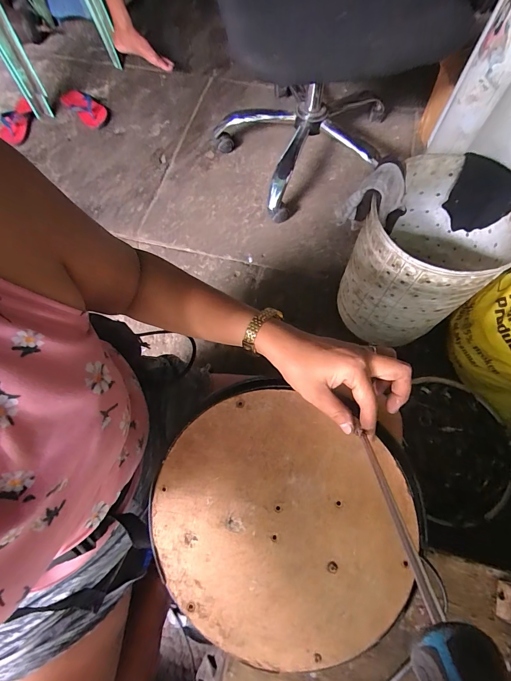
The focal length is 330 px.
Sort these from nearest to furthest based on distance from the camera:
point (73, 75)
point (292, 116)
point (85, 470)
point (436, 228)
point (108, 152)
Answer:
point (85, 470) < point (436, 228) < point (292, 116) < point (108, 152) < point (73, 75)

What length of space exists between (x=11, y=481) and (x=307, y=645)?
312mm

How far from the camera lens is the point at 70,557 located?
341 millimetres

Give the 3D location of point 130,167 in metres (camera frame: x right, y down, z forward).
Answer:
(-0.415, -0.576, 1.083)

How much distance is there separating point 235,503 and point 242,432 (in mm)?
74

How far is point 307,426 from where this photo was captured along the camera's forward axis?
0.345m

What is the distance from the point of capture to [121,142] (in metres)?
1.128

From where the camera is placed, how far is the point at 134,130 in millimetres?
1139

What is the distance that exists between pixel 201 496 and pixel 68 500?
14.2 cm

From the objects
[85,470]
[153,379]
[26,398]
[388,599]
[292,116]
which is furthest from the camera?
[292,116]

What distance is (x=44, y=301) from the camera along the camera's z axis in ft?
0.707

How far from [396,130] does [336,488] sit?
130.3 centimetres

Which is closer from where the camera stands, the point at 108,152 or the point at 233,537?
the point at 233,537

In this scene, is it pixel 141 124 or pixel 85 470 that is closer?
pixel 85 470

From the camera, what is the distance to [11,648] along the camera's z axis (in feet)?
1.225

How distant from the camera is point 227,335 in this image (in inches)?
14.28

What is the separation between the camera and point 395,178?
0.575 meters

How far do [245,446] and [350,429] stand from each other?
4.41 inches

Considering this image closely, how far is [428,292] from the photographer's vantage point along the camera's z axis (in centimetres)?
57.0

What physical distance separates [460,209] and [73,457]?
0.752 meters

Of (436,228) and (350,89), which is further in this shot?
(350,89)

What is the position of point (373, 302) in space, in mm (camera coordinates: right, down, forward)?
(246, -80, 677)

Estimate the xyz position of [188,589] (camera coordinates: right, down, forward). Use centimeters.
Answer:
(-7.1, 26.4, 34.5)
